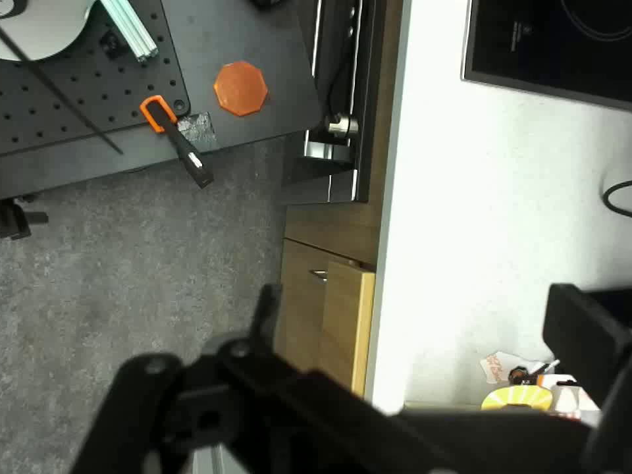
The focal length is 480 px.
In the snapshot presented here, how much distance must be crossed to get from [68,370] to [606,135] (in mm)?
1344

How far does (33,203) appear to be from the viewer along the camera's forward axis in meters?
1.26

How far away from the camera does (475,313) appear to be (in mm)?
586

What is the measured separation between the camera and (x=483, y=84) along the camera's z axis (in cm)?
57.8

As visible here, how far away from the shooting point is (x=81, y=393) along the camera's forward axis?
1.32 metres

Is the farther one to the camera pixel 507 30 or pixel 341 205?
pixel 341 205

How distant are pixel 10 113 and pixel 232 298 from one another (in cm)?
93.0

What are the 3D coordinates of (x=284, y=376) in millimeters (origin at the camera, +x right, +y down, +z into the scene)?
(-6, 29, 100)

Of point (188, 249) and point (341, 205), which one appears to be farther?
point (188, 249)

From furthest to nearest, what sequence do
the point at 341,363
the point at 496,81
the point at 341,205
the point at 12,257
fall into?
the point at 12,257
the point at 341,205
the point at 341,363
the point at 496,81

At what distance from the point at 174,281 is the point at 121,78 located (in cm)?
88.0

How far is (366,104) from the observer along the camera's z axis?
0.70 meters

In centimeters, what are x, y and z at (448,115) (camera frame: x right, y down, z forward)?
(15.7, -14.3, 56.8)

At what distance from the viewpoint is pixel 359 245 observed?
67.9 cm

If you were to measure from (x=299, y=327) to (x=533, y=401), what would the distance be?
1.845 ft

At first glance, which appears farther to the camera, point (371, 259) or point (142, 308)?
point (142, 308)

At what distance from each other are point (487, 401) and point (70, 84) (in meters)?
0.58

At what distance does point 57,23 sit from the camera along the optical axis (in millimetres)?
504

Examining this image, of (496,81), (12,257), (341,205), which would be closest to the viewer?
(496,81)

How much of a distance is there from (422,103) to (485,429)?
516 millimetres

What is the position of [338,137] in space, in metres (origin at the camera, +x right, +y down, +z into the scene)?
(0.037, -0.164, 0.792)

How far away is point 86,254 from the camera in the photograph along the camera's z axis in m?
1.30

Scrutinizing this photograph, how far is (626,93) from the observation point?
0.62m
